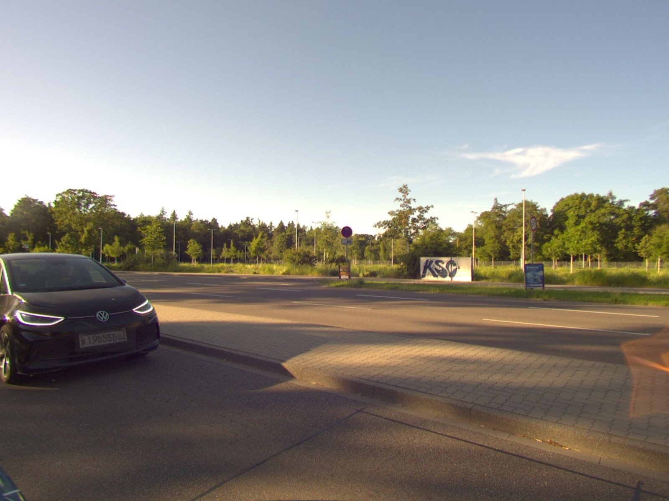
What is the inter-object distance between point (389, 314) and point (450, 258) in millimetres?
15955

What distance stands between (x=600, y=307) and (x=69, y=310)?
13.8 metres

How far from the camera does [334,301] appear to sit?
13.9 m

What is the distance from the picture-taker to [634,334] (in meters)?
7.87

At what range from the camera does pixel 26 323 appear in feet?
15.2

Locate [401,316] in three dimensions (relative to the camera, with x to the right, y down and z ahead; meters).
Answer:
(1.59, 1.54, 10.13)

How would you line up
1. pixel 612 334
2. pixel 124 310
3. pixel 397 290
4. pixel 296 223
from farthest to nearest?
pixel 296 223 > pixel 397 290 > pixel 612 334 > pixel 124 310

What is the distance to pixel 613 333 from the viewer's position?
26.1 feet

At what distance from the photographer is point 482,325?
8889 mm

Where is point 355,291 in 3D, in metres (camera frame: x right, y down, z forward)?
(0.91, 1.80, 19.05)

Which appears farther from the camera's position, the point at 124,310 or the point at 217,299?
the point at 217,299

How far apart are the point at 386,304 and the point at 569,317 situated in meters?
4.84

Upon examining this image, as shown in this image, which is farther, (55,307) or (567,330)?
(567,330)

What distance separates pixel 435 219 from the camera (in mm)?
29302

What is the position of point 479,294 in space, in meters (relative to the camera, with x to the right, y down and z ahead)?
(5.71, 1.68, 16.92)

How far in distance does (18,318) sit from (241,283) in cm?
2082

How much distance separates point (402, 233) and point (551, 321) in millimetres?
20614

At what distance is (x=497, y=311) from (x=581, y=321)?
6.69 ft

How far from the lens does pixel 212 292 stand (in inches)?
715

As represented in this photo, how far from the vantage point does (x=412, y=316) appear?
10.3 m

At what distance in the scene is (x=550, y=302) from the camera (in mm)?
14367

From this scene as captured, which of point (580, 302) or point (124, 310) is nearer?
point (124, 310)

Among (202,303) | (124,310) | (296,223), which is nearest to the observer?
(124,310)
